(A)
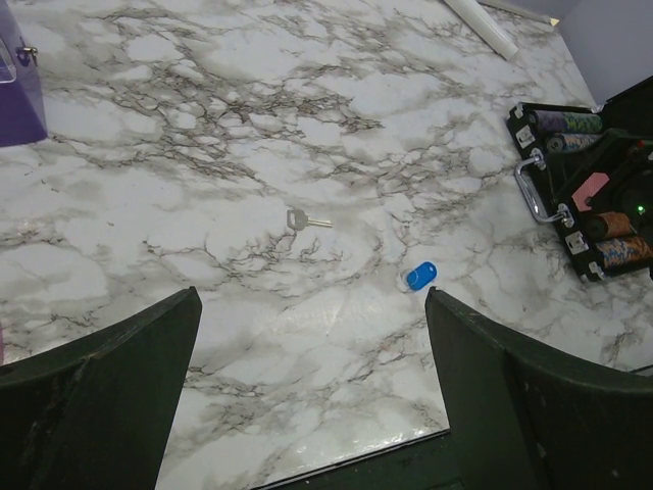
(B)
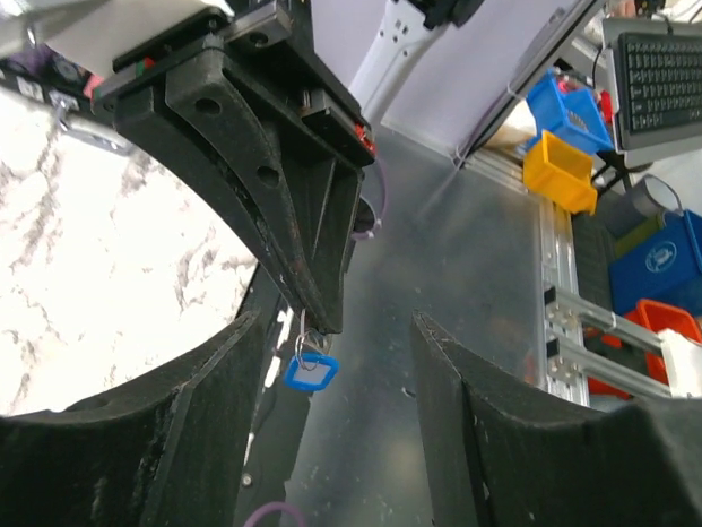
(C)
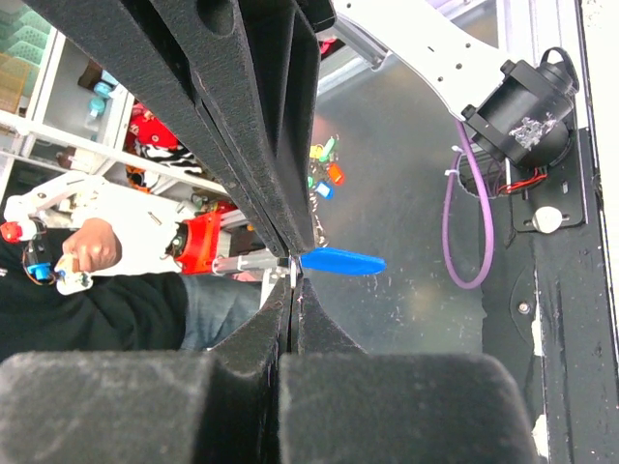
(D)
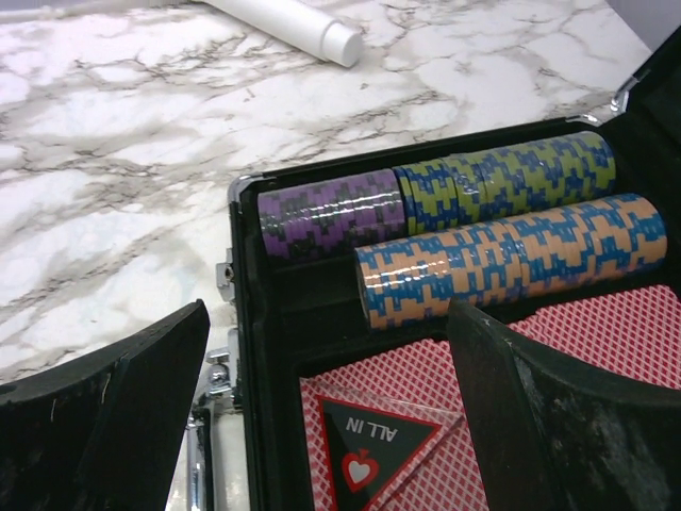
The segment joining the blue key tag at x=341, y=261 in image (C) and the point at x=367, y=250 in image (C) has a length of 46 centimeters.
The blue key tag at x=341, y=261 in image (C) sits 16 centimeters from the camera.
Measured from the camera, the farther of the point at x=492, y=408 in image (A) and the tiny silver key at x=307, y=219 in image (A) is the tiny silver key at x=307, y=219 in image (A).
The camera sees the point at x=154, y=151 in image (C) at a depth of 182 centimeters.
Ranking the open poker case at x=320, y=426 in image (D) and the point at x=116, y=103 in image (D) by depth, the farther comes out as the point at x=116, y=103 in image (D).
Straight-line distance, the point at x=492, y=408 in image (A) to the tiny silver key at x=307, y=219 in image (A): 36 centimeters.
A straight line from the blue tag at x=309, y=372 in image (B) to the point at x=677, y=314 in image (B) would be 203 centimeters long.
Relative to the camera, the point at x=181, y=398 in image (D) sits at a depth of 12 centimeters.
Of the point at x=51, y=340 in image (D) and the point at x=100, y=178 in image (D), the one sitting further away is the point at x=100, y=178 in image (D).
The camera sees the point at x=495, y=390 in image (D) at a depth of 10 centimeters.
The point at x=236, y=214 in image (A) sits 41 centimeters from the camera.
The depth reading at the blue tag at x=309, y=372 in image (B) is 21 centimeters.
